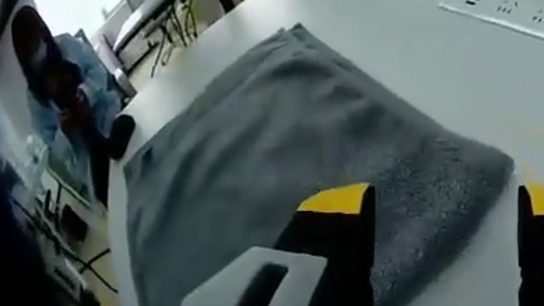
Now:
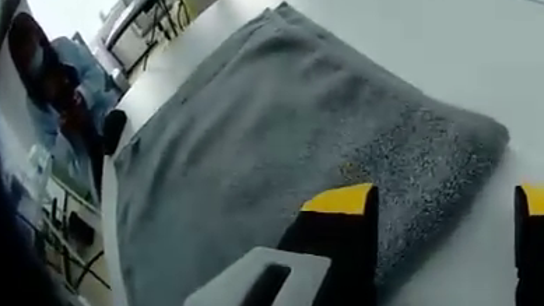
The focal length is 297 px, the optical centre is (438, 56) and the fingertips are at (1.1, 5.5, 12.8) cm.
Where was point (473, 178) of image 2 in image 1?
[481, 203]
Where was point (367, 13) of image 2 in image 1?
[381, 42]
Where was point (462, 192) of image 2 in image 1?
[472, 214]
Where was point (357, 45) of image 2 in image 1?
[374, 75]
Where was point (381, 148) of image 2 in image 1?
[400, 173]
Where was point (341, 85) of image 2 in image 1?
[361, 113]
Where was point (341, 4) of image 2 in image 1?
[356, 31]
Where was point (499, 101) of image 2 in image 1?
[510, 135]
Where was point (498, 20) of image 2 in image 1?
[505, 56]
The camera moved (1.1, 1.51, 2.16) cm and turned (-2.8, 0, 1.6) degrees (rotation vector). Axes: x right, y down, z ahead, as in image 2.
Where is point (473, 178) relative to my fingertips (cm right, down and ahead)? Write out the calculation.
In image 1: (481, 203)
Lens distortion: too large to triangulate
Depth by eye: about 14.3 cm
Right of the camera: about 1.8 cm
Down from the camera: about 6.3 cm
From the fingertips = (right, down, depth) - fingertips = (1.8, 6.3, 14.3) - (1.1, 5.5, 12.8) = (0.7, 0.8, 1.5) cm
Would closing now pinch that exact spot? no
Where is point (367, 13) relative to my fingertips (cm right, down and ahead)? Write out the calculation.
In image 1: (381, 42)
Lens distortion: too large to triangulate
Depth by eye: about 28.6 cm
Right of the camera: about -7.1 cm
Down from the camera: about -4.3 cm
From the fingertips = (right, down, depth) - fingertips = (-7.1, -4.3, 28.6) - (1.1, 5.5, 12.8) = (-8.2, -9.8, 15.8) cm
Would closing now pinch that exact spot? no
